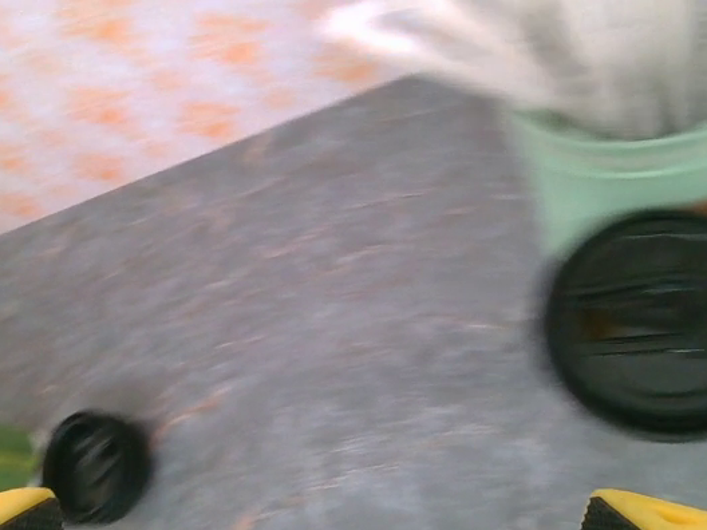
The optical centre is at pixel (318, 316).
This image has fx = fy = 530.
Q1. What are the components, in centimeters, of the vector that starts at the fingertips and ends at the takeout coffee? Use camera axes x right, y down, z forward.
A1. 11.7, -3.3, 9.3

